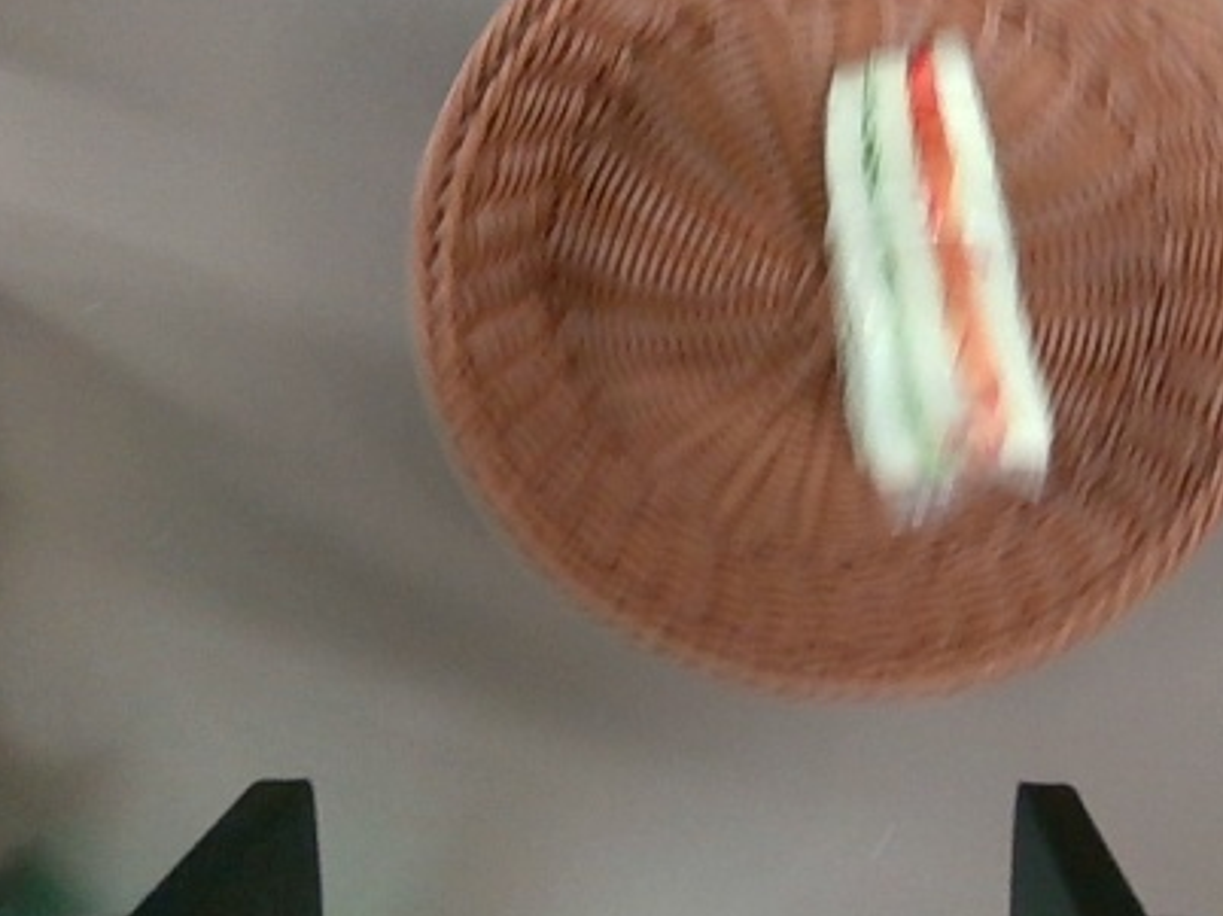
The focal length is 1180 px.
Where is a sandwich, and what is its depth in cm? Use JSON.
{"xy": [935, 278], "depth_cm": 34.2}
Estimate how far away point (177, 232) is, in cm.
45.1
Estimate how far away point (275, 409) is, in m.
0.48
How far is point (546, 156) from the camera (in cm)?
40.9
